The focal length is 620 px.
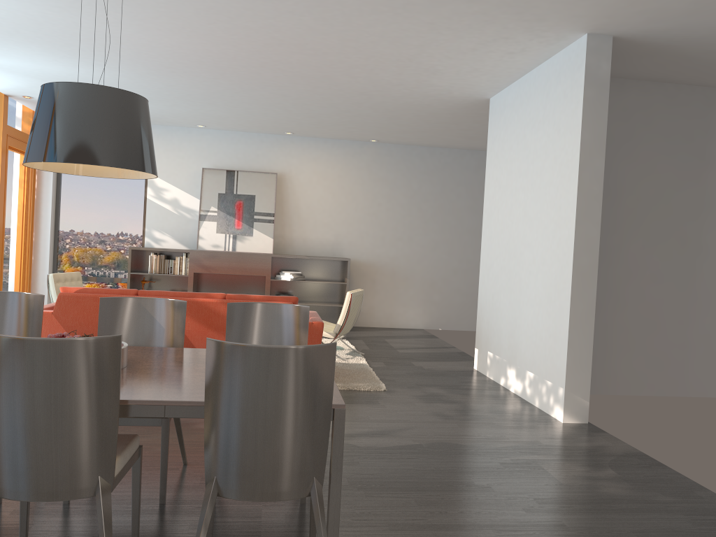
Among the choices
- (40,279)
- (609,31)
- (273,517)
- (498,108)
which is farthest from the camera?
(40,279)

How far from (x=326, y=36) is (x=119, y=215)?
19.8ft

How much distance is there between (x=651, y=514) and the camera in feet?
10.7

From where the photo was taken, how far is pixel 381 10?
474 centimetres

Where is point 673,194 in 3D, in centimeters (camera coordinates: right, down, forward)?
(317, -69, 624)

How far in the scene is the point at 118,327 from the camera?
3535 millimetres

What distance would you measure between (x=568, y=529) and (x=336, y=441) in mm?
1419

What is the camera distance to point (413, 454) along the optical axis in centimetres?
403

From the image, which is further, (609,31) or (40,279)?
(40,279)

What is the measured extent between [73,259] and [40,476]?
28.4 ft

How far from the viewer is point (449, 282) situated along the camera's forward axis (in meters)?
10.8

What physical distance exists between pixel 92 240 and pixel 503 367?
7.01 meters

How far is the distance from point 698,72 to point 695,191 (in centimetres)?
118

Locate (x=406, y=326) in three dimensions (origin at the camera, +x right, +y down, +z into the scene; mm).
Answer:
(839, 1089, 10701)

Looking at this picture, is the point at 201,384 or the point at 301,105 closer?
the point at 201,384

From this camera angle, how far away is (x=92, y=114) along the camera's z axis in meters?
2.59

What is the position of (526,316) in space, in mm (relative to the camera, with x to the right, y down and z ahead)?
(1592, 502, 5844)

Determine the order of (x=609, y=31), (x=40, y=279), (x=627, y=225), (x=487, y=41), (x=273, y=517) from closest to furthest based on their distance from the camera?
(x=273, y=517) < (x=609, y=31) < (x=487, y=41) < (x=627, y=225) < (x=40, y=279)

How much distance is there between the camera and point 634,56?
5.48 metres

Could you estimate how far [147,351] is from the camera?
3296mm

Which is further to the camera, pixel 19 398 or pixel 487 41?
pixel 487 41

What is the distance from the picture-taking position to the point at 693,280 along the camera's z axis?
6293 mm

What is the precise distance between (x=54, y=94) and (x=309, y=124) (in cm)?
683
